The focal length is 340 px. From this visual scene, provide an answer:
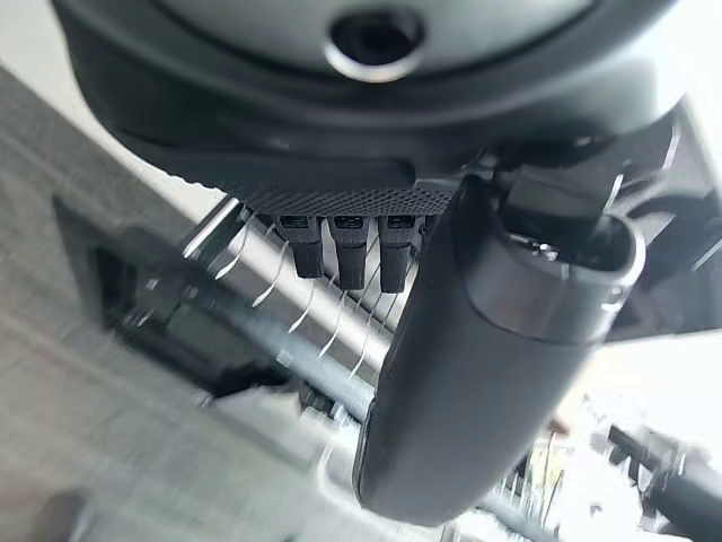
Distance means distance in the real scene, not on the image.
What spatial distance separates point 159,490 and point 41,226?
49.6 centimetres

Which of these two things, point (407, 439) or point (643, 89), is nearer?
point (643, 89)

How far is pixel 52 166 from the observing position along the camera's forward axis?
603 millimetres

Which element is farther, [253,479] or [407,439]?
[253,479]

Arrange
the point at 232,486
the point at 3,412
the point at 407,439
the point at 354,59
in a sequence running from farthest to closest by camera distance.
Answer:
the point at 232,486 → the point at 3,412 → the point at 407,439 → the point at 354,59

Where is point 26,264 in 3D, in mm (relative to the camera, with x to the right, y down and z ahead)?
(-575, -35, 555)

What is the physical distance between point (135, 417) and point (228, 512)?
24.8 centimetres

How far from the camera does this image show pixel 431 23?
0.036 metres

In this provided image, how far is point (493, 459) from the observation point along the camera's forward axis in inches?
2.84

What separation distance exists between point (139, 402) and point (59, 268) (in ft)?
0.877

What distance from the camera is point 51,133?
0.611m

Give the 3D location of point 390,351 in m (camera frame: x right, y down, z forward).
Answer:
(0.003, 0.015, 0.078)

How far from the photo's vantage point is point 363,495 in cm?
9.7

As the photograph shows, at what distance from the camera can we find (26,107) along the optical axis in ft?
1.951

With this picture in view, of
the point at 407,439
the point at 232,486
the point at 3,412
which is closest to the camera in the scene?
the point at 407,439

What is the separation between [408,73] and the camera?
42mm

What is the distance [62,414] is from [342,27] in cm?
74.7

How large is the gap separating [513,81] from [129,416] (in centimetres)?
75.1

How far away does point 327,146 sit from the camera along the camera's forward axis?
51 mm

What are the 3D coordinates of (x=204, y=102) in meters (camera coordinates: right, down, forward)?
(-0.023, -0.024, 0.045)

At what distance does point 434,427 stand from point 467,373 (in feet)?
0.055

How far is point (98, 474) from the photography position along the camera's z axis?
55.1 centimetres

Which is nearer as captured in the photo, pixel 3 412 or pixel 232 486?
pixel 3 412
